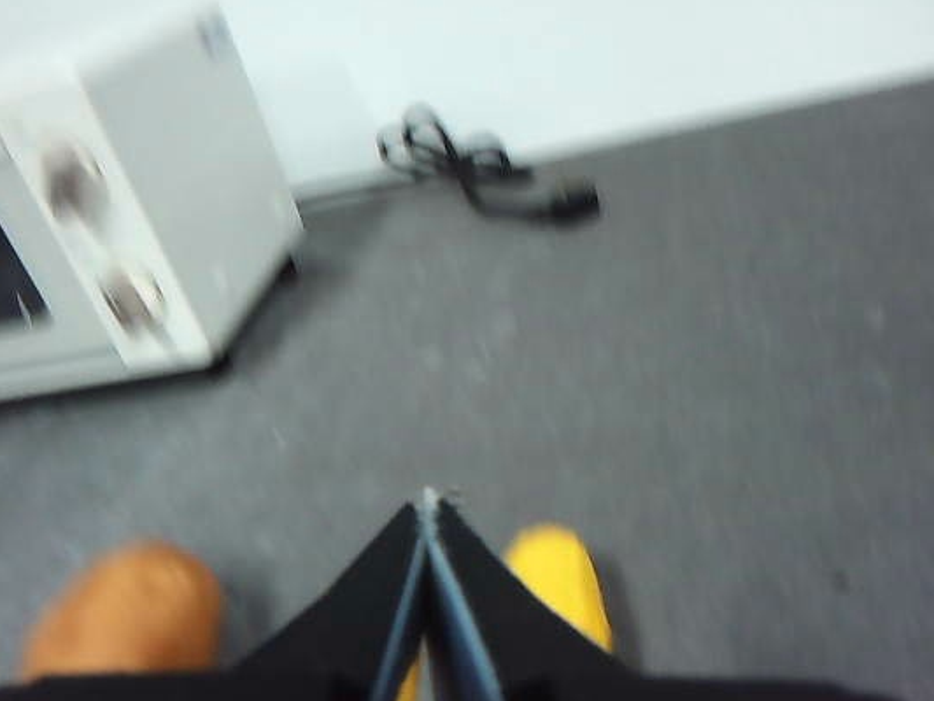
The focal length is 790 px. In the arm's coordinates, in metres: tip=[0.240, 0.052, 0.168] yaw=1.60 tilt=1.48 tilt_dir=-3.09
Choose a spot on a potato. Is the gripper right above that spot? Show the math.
Potato: pixel (128, 610)
Going straight down, the gripper lands: below the picture
Gap right in the picture ≈ -0.135 m
Gap up in the picture ≈ 0.112 m
Picture right, in the arm's axes = (cos(yaw), sin(yaw)) = (cos(1.60), sin(1.60)) = (-0.029, 1.000)
Picture up, in the arm's axes = (-sin(yaw), cos(yaw)) = (-1.000, -0.029)
Move = gap right × picture right + gap up × picture up = -0.135 × (-0.029, 1.000) + 0.112 × (-1.000, -0.029) = (-0.108, -0.138) m
Target = tip + move = (0.240, 0.052) + (-0.108, -0.138) = (0.132, -0.086) m
Distance to move = √((-0.108)² + (-0.138)²) = 0.175 m
Lined up (within 0.02 m)? 0.175 ≥ 0.02, so no
